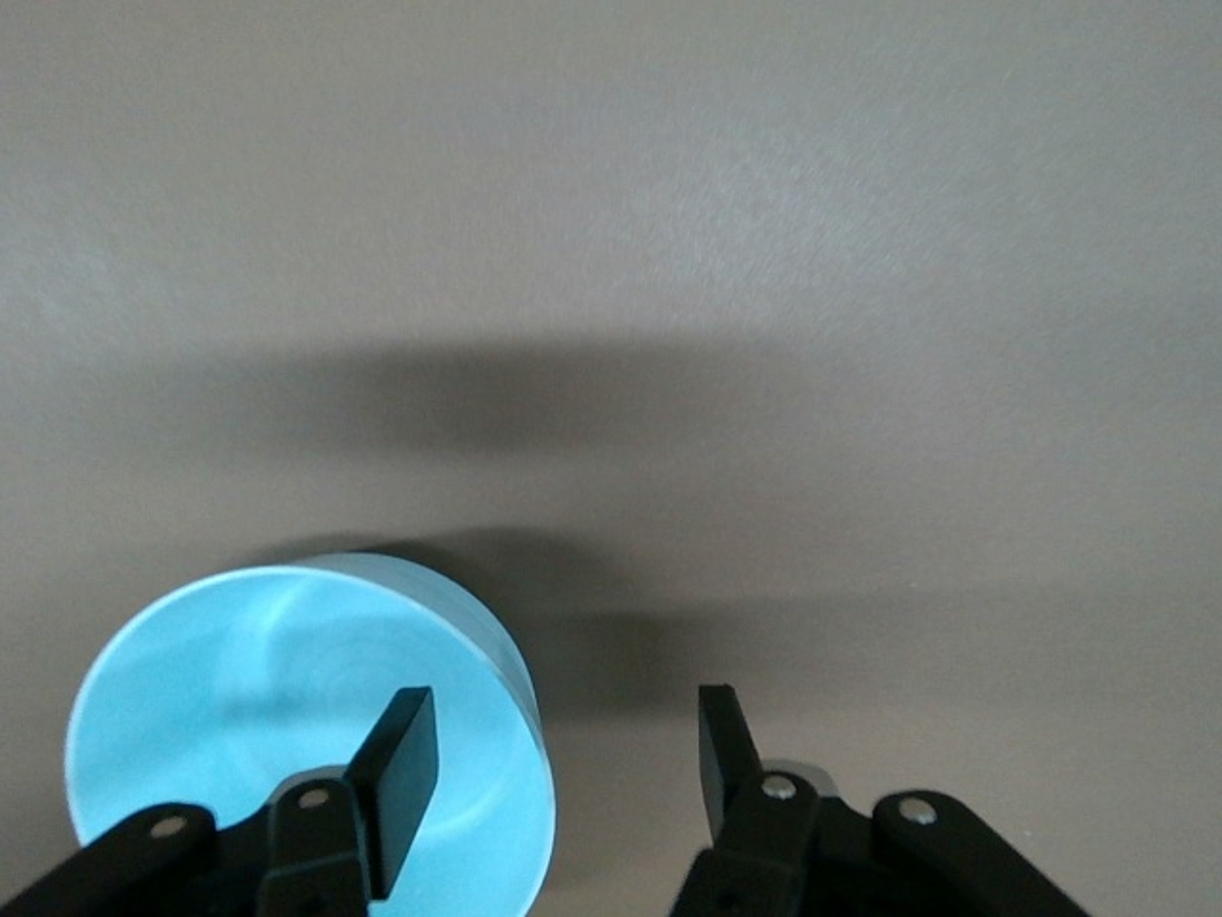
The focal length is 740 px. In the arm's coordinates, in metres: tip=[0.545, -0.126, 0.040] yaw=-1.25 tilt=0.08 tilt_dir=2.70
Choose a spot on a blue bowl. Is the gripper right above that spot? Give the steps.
Blue bowl: pixel (249, 679)
Spot straight below the gripper: (588, 632)
Offset right in the image ~ -0.100 m
Offset up in the image ~ -0.013 m
Image right, in the arm's axes = (cos(yaw), sin(yaw)) = (cos(-1.25), sin(-1.25)) = (0.315, -0.949)
Image up, in the arm's axes = (-sin(yaw), cos(yaw)) = (0.949, 0.315)
Move = offset right * image right + offset up * image up = -0.100 * (0.315, -0.949) + (-0.013) * (0.949, 0.315) = (-0.044, 0.091) m
Target = tip + move = (0.545, -0.126) + (-0.044, 0.091) = (0.501, -0.035) m
Distance to move = sqrt((-0.044)**2 + 0.091**2) = 0.101 m
Lined up (within 0.02 m)? 0.101 >= 0.02, so no
